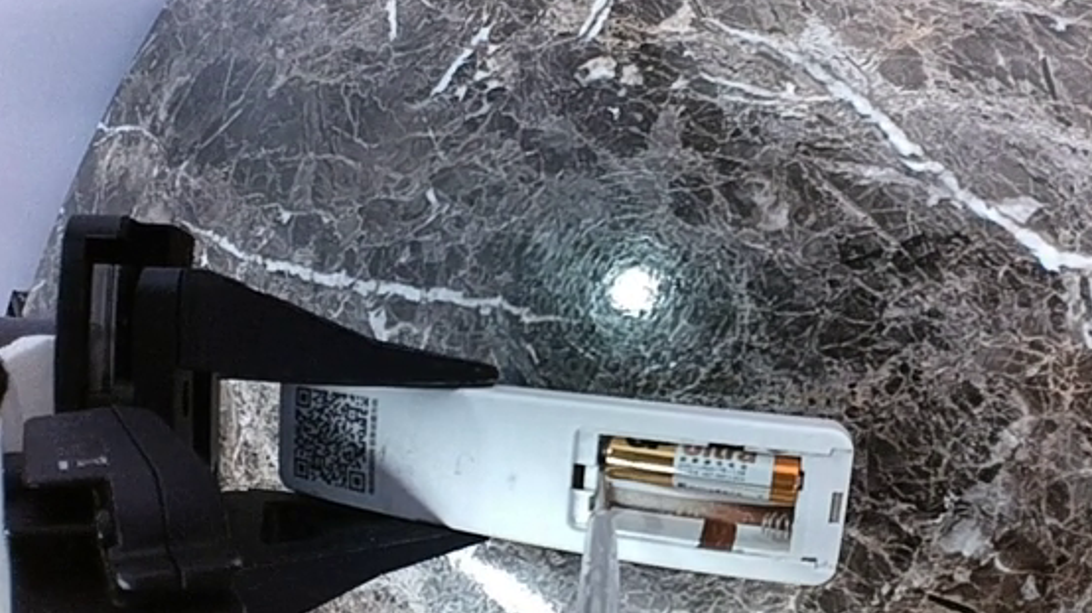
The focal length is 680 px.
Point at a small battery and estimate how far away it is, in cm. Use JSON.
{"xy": [704, 468], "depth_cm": 14.4}
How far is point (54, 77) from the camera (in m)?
0.43
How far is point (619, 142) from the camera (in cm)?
22.8
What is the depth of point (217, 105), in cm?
36.0
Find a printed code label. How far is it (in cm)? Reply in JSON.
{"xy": [338, 422], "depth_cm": 16.7}
